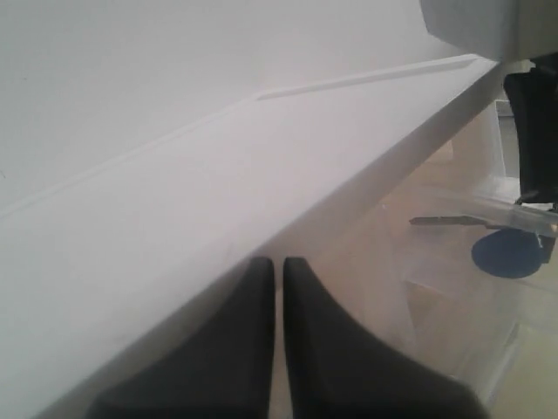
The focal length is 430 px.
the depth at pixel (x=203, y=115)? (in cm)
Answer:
37.7 cm
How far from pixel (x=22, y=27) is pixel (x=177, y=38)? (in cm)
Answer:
11.4 cm
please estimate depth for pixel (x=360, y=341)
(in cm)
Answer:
7.3 cm
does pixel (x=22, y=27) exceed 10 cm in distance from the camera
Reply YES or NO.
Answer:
YES
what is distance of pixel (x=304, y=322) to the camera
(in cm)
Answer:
8.0 cm
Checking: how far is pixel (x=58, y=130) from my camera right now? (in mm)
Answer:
297 mm
